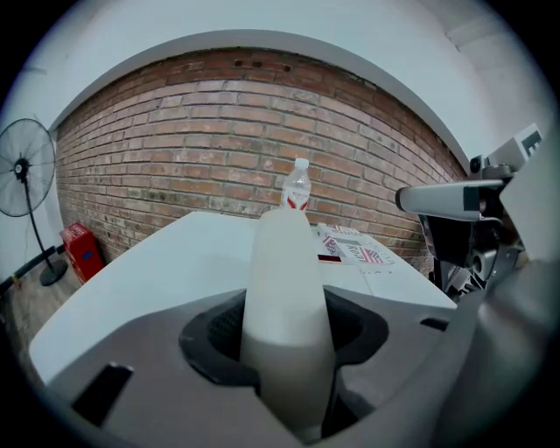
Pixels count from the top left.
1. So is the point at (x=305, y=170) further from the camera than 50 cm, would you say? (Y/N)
N
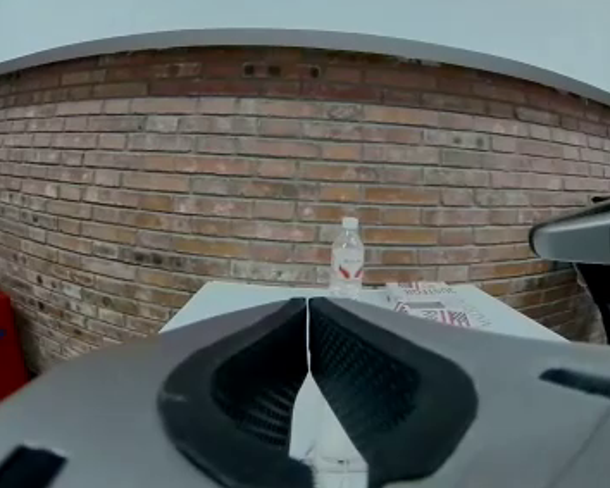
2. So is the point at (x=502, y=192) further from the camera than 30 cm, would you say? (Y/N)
Y
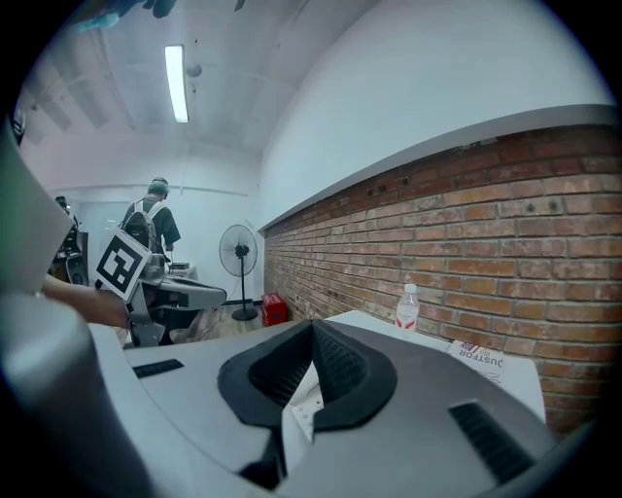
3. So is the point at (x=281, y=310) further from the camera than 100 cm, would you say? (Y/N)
Y
